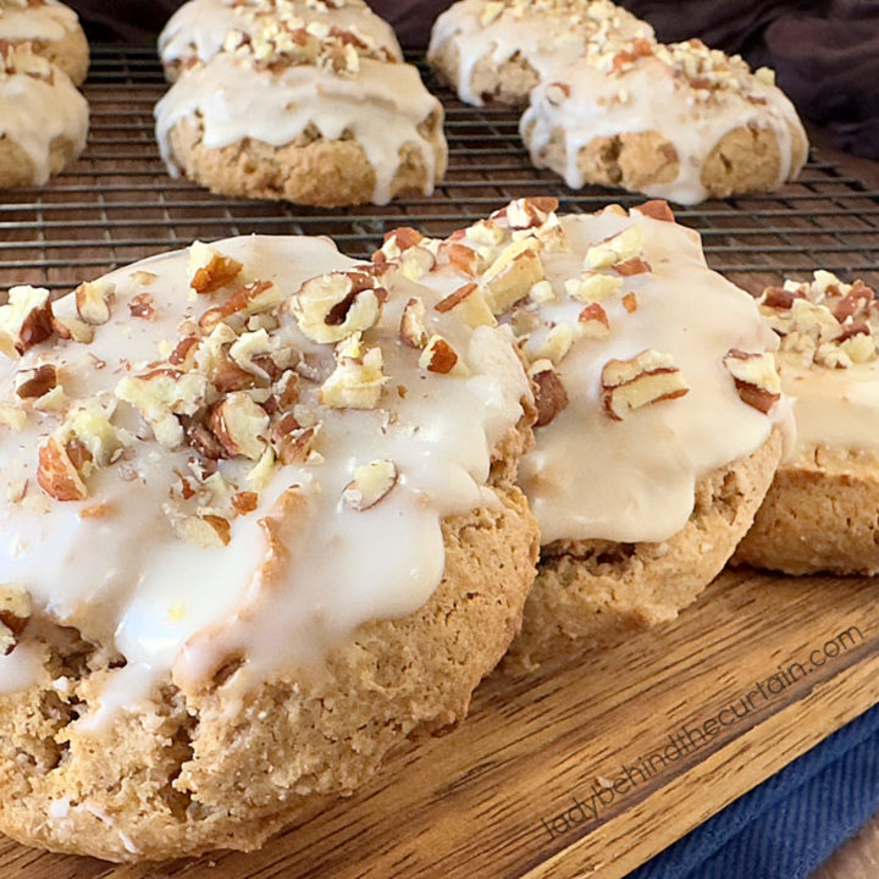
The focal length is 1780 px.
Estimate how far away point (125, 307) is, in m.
0.25
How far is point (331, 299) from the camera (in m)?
0.24
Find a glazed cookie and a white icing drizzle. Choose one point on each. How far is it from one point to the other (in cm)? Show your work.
Glazed cookie: at (620, 408), depth ≈ 25.0 cm
White icing drizzle: at (664, 321), depth ≈ 26.1 cm
Offset in the image plane ≈ 1.5 cm
Depth offset = 26.1 - 25.0 = 1.1 cm
Straight-line distance = sqrt(offset in the image plane^2 + depth offset^2) = sqrt(1.5^2 + 1.1^2) = 1.9 cm
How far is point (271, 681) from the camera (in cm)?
20.8
